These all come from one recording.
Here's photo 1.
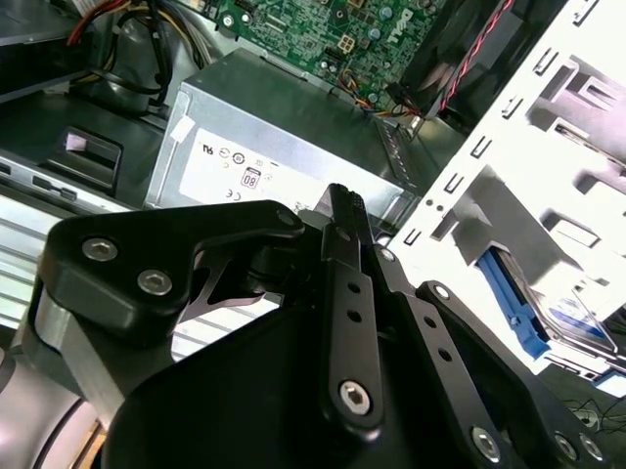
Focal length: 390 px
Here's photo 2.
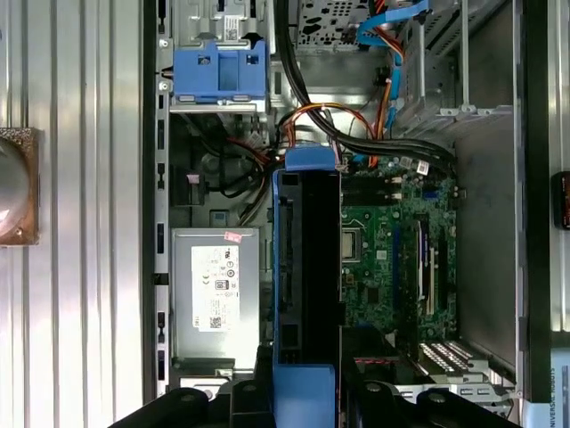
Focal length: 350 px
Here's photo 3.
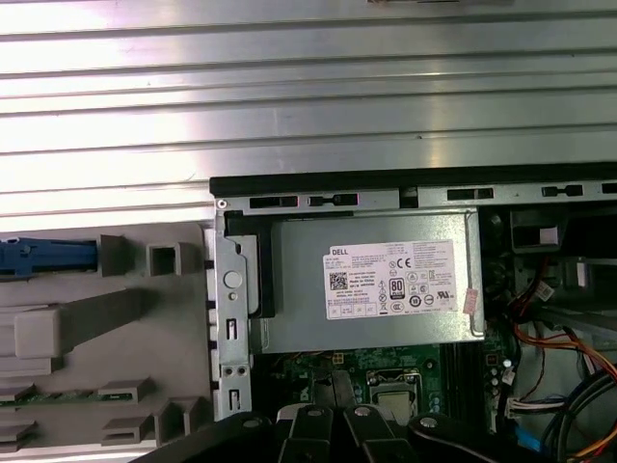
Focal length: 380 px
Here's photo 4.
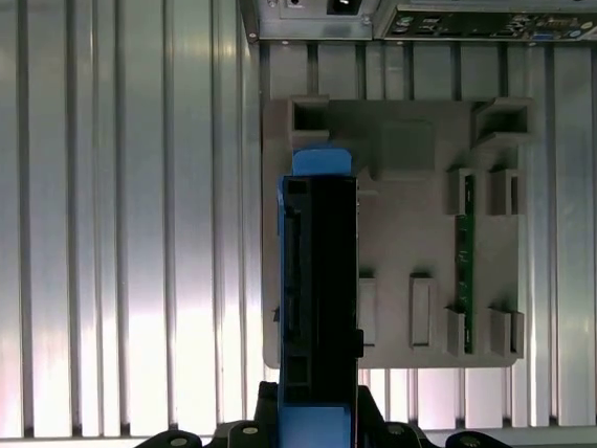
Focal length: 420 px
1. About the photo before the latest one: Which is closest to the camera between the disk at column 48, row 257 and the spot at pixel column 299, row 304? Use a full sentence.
From the camera's viewpoint, the closer of the disk at column 48, row 257 and the spot at pixel column 299, row 304 is the spot at pixel column 299, row 304.
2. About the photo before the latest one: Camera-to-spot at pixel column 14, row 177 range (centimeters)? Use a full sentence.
The z-distance from the camera to the spot at pixel column 14, row 177 is 38 cm.
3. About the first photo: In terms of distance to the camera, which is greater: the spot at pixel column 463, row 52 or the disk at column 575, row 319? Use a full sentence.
Of the spot at pixel column 463, row 52 and the disk at column 575, row 319, the more remote from the camera is the disk at column 575, row 319.
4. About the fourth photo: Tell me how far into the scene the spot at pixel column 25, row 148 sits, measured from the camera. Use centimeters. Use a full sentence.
The distance between the lens and the spot at pixel column 25, row 148 is 34 cm.
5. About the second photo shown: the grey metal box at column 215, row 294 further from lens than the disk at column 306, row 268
yes
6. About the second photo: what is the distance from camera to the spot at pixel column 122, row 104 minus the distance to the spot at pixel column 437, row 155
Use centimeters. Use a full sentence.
From the camera, the spot at pixel column 122, row 104 is more distant than the spot at pixel column 437, row 155 by 8 cm.
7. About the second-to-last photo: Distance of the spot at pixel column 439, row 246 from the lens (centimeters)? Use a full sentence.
The distance between the lens and the spot at pixel column 439, row 246 is 22 cm.
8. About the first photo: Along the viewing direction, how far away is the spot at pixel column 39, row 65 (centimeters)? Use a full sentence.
In camera coordinates, the spot at pixel column 39, row 65 has a depth of 26 cm.
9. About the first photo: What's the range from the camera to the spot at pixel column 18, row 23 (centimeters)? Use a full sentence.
The spot at pixel column 18, row 23 is at a depth of 25 cm.
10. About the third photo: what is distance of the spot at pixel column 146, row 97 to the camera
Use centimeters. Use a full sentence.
Relative to the camera, the spot at pixel column 146, row 97 sits at a depth of 38 cm.
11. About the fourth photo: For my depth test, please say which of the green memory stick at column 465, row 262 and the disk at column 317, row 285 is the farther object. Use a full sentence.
Seen from the camera, of the green memory stick at column 465, row 262 and the disk at column 317, row 285 the further one is the green memory stick.
